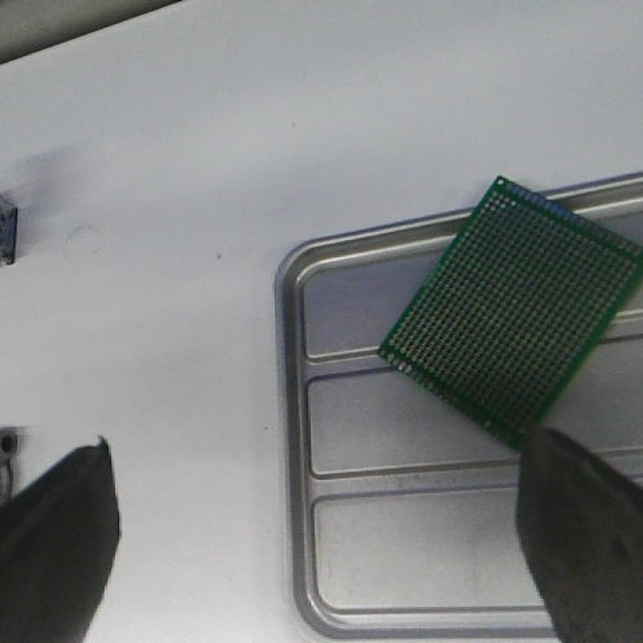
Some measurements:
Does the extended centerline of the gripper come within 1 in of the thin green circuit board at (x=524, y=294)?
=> No.
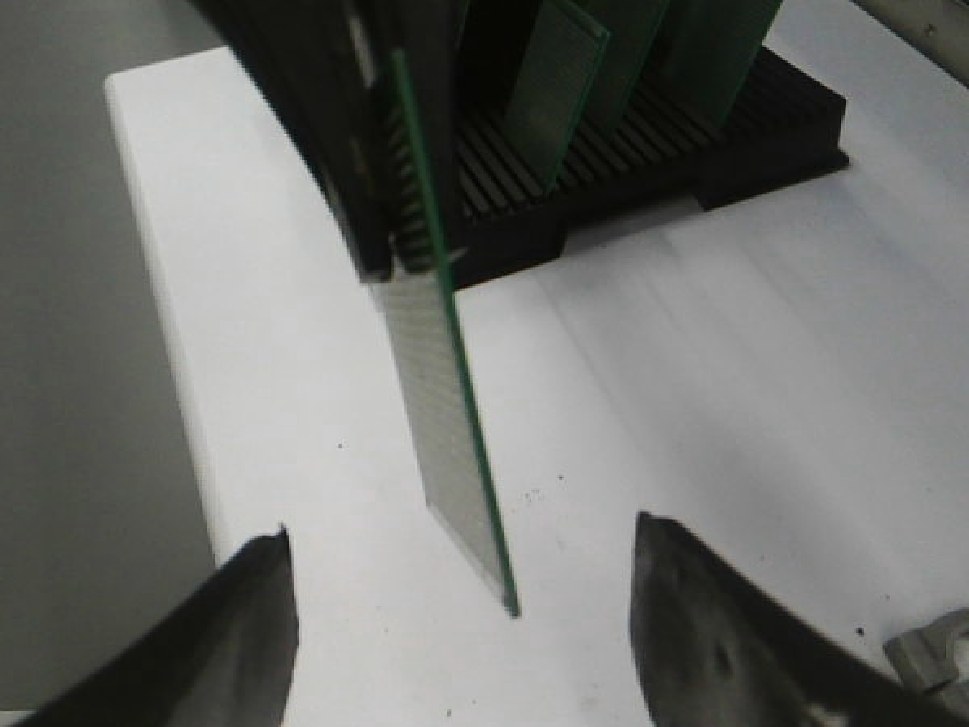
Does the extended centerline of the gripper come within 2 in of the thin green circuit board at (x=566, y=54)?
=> No.
